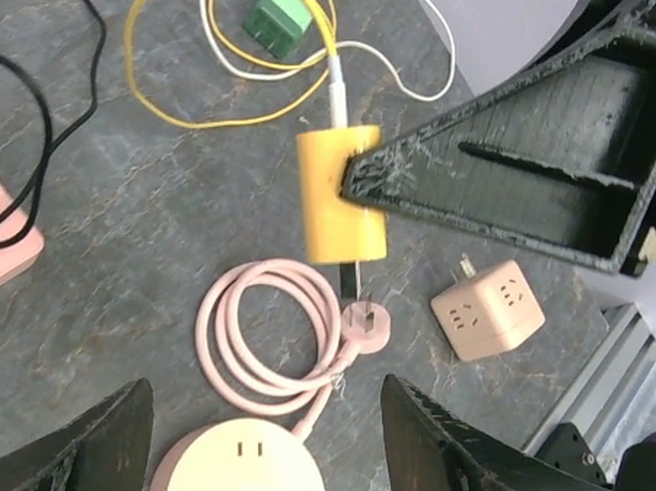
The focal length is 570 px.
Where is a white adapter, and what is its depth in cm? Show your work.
Pixel: (489, 313)
Endpoints: (462, 263), (509, 351)
Size in pixels = √((509 - 462)² + (351 - 263)²) = 100 px
Real size ≈ 7.7 cm
Depth = focal length · real size / size in pixels = 570 · 7.7 / 100 = 43.9 cm
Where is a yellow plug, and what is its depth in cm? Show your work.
Pixel: (346, 232)
Endpoints: (337, 128), (347, 262)
Size in pixels = √((347 - 337)² + (262 - 128)²) = 134 px
Real size ≈ 4.1 cm
Depth = focal length · real size / size in pixels = 570 · 4.1 / 134 = 17.4 cm
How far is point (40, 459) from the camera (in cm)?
9.2
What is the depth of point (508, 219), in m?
0.169
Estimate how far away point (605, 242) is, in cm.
16.1
